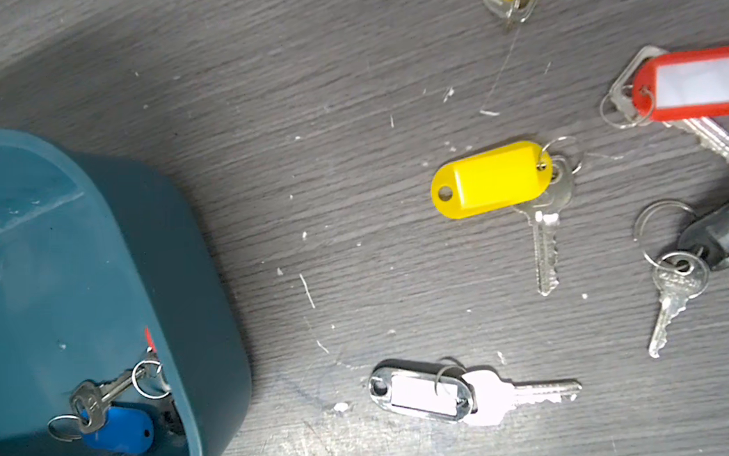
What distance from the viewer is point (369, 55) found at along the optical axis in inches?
7.94

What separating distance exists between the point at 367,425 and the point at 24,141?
0.587ft

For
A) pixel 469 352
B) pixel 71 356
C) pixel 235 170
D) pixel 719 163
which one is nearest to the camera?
pixel 719 163

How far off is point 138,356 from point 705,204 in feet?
0.902

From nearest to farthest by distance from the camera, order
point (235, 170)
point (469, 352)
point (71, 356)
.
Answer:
point (469, 352) → point (235, 170) → point (71, 356)

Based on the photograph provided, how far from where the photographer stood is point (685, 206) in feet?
0.568

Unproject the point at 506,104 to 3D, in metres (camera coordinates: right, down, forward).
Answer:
(0.058, -0.046, 0.188)

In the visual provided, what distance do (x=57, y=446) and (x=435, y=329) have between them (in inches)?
9.16

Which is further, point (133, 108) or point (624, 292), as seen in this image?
point (133, 108)

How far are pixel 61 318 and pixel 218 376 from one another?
5.12 inches

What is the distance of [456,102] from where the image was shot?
194 millimetres

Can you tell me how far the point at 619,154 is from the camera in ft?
0.586

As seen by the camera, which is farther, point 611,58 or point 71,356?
point 71,356

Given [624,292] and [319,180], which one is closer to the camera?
[624,292]

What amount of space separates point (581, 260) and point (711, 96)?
71 mm

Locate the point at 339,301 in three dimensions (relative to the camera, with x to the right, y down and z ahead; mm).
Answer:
(-11, 33, 222)

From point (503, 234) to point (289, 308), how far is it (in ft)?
0.350

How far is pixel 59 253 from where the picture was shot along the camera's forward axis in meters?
0.260

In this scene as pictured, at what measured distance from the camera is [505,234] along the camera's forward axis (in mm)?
196

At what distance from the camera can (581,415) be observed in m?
0.196

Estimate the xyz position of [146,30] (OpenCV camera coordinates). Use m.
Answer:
(-0.103, -0.086, 0.232)

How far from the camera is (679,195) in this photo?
17.5 centimetres

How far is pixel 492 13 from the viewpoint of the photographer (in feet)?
0.609
